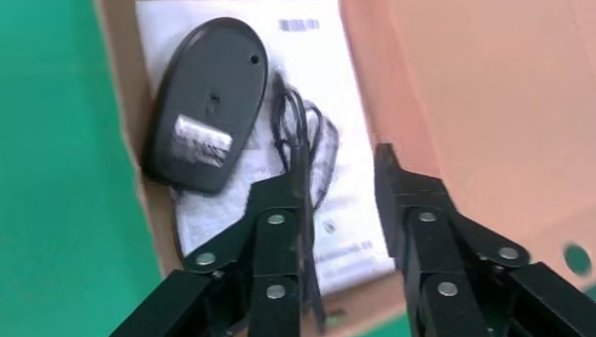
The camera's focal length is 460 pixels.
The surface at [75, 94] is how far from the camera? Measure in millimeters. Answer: I'd say 273 mm.
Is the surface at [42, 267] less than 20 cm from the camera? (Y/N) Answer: N
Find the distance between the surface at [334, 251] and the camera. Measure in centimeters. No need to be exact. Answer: Close to 32 cm.
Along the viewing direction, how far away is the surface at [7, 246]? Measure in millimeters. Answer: It's 246 mm away.
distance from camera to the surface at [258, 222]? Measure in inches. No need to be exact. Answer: About 4 in.
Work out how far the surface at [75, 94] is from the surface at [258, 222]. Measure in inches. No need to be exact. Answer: About 8 in apart.
